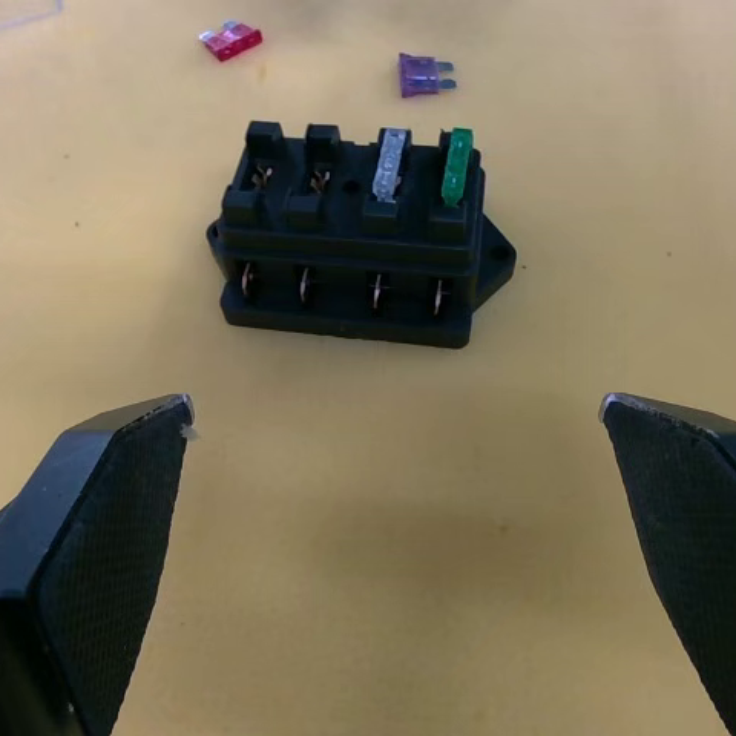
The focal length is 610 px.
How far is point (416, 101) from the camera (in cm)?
19.3
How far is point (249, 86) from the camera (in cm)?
20.6
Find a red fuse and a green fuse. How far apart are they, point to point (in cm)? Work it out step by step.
Red fuse: pixel (230, 40), depth ≈ 21.4 cm
Green fuse: pixel (456, 164), depth ≈ 13.1 cm
Offset in the image plane ≈ 9.7 cm
Depth offset = 21.4 − 13.1 = 8.3 cm
Straight-line distance = √(offset in the image plane² + depth offset²) = √(9.7² + 8.3²) = 12.8 cm
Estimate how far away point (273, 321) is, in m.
0.151
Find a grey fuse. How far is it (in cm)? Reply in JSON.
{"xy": [391, 161], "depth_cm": 13.4}
